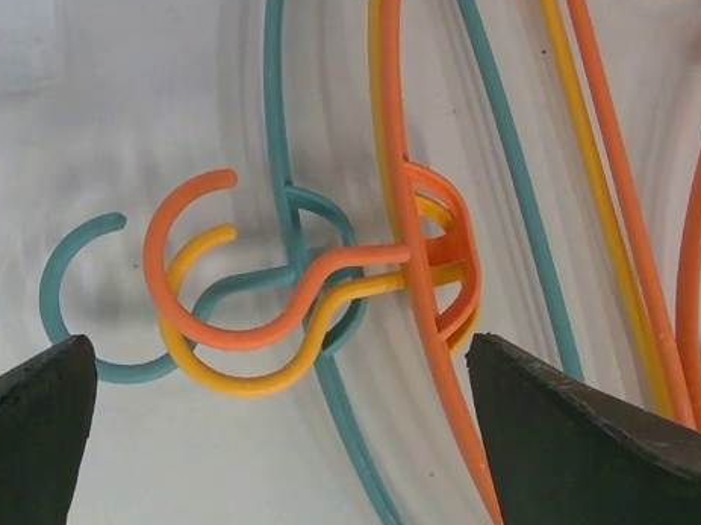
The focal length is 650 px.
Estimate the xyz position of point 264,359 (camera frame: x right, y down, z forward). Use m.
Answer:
(-0.033, 0.037, 0.245)

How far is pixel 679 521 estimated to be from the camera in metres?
0.073

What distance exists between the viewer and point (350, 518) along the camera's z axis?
24.2cm

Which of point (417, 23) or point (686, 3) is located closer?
point (417, 23)

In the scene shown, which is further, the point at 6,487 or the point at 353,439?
the point at 353,439

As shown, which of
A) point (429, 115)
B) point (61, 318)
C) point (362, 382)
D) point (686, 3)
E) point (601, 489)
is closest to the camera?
point (601, 489)

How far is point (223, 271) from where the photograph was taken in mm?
248

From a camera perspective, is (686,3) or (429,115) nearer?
(429,115)

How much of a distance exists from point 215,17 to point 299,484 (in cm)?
18.9

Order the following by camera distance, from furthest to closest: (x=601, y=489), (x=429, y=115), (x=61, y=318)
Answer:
(x=429, y=115) → (x=61, y=318) → (x=601, y=489)

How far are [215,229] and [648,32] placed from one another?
209mm

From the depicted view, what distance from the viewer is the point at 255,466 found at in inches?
9.41

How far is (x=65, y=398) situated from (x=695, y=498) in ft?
0.346

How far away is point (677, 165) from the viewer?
288 millimetres

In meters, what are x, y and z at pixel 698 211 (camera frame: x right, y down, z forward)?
(0.139, -0.021, 0.275)

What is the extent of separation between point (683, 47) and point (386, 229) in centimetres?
15.7

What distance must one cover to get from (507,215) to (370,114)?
0.070 meters

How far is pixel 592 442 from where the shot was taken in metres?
0.092

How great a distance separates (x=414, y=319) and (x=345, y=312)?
0.028 m

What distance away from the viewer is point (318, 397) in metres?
0.247

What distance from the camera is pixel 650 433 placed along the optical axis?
0.301 ft

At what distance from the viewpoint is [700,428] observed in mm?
265

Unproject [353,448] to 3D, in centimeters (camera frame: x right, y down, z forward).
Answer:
(0.1, 6.8, 23.7)
